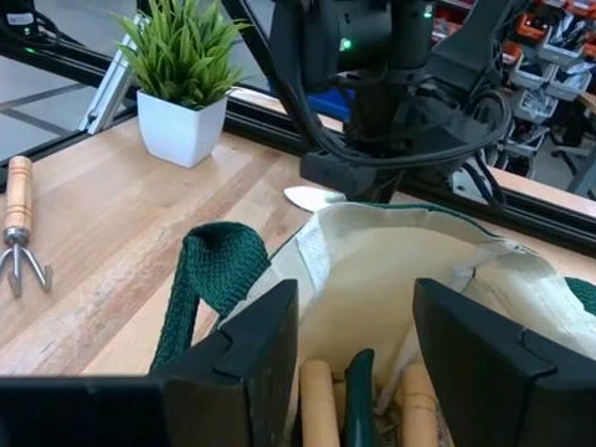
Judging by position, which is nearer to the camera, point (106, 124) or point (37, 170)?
point (37, 170)

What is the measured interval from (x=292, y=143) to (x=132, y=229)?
228mm

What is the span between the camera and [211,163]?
44.4 cm

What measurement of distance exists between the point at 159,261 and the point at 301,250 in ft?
0.672

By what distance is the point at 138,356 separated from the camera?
243 millimetres

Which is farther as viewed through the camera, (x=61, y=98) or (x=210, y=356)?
(x=61, y=98)

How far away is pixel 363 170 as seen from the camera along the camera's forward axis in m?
0.315

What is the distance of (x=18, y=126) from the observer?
6.461 feet

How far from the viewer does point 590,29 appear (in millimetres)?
1545

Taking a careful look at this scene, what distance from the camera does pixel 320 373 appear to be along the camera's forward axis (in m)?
0.210

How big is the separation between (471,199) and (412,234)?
319mm

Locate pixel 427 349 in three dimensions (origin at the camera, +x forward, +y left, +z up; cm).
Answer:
(9.4, -3.1, -3.0)

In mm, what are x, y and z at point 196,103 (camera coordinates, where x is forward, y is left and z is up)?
(385, 94, 112)

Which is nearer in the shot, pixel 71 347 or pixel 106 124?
pixel 71 347

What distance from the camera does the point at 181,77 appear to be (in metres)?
0.370

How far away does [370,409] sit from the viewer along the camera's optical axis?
0.202 m

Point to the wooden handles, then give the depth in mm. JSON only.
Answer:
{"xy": [314, 400], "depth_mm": 198}

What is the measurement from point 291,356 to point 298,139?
42.2 cm
